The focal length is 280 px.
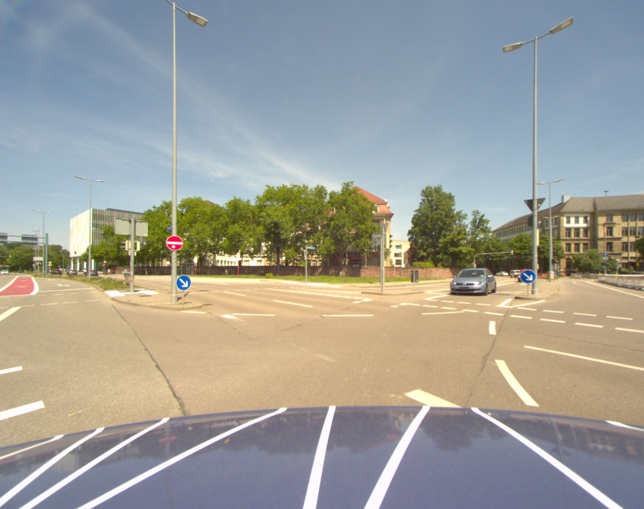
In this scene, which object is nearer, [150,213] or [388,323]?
[388,323]

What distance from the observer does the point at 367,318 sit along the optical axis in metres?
8.38

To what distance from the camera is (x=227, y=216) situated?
5844 centimetres

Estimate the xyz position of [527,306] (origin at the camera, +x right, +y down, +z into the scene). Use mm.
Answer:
(7776, 1966, 10116)

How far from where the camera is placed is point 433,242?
66.4 meters

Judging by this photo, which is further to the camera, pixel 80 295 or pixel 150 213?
pixel 150 213

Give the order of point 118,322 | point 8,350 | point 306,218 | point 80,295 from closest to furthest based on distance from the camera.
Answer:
point 8,350 → point 118,322 → point 80,295 → point 306,218

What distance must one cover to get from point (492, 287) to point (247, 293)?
13907mm

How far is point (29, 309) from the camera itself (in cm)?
1217

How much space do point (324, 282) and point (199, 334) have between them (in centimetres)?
2041

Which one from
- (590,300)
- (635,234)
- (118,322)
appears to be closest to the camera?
(118,322)

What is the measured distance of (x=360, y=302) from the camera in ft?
39.0

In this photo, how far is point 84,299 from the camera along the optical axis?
51.5ft

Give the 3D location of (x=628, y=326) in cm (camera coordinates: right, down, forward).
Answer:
(776, 181, 662)

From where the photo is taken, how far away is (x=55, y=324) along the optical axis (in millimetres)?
8742

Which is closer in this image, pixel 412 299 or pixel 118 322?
pixel 118 322

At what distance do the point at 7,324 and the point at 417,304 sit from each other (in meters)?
13.9

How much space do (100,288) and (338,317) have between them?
20398mm

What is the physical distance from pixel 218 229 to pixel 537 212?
5347 cm

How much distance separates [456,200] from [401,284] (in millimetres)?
47059

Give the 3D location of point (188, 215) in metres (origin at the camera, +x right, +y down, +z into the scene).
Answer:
(-29.07, -8.35, 62.43)

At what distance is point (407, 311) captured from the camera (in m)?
9.47

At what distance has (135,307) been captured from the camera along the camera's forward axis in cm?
1151
